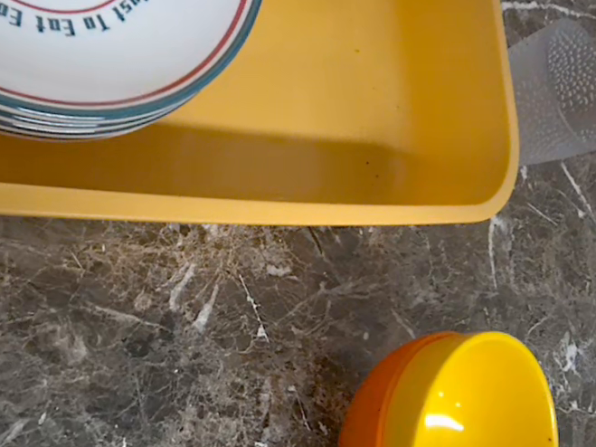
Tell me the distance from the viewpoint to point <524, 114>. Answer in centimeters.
It's roughly 37.6 cm from the lens.
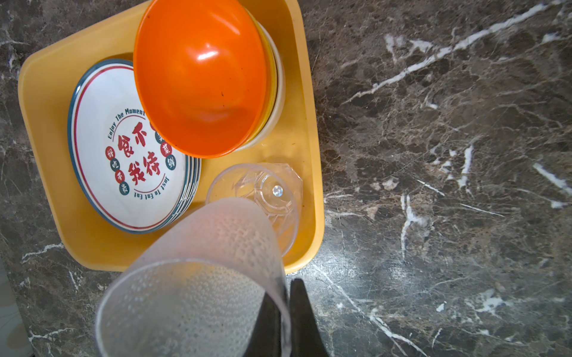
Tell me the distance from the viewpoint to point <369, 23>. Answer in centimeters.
It's roughly 20.2 cm from the lens.
